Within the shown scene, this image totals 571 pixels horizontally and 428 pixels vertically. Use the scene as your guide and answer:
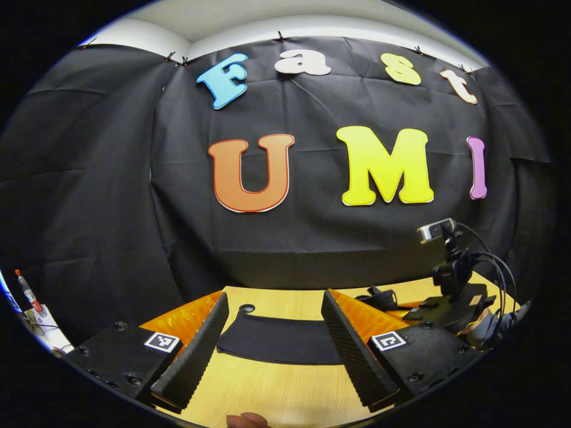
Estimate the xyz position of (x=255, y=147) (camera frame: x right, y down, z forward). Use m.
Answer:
(-0.097, -0.248, 0.593)

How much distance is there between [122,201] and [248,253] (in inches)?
19.69

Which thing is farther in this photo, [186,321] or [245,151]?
[245,151]

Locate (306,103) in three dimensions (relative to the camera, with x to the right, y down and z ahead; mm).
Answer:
(74, -423, 546)

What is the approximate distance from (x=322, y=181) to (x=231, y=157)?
307mm

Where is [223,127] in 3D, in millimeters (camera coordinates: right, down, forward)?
(-218, -353, 598)

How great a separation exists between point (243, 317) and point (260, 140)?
64.2cm

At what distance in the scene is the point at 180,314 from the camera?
8.5 cm

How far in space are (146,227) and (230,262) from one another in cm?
35.1

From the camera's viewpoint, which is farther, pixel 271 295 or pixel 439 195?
pixel 271 295

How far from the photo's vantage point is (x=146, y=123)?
1.658ft

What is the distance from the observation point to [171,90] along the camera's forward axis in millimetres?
529

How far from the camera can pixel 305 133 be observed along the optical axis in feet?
1.842

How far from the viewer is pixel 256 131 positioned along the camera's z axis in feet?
1.923

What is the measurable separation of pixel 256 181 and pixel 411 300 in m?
0.707

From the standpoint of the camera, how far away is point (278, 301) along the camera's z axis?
0.607 m

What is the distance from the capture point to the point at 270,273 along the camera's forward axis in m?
0.654

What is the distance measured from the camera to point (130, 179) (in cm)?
49.7

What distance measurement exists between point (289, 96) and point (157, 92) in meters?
0.550

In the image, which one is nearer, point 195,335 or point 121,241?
point 195,335

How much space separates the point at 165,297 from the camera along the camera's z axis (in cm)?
60.3
